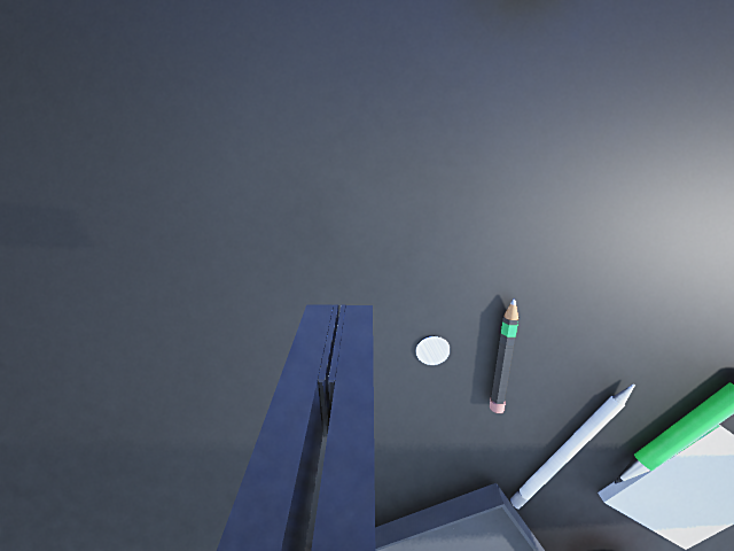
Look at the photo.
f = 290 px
The estimated depth of the spot at (467, 496) from the camera is 0.257 metres.
Of the tile at (682, 491) and the pencil at (504, 358), the shallower in depth is the pencil.
In camera coordinates, the marker at (681, 433) has a depth of 0.214 metres.
Relative to the camera, the coin at (432, 350) sits at a depth of 0.207 metres.
Of the pen at (571, 447) and the spot at (533, 105), the one farther from the camera is the pen at (571, 447).
Looking at the spot at (693, 216) and the spot at (529, 434), what sits nearer the lens is the spot at (693, 216).
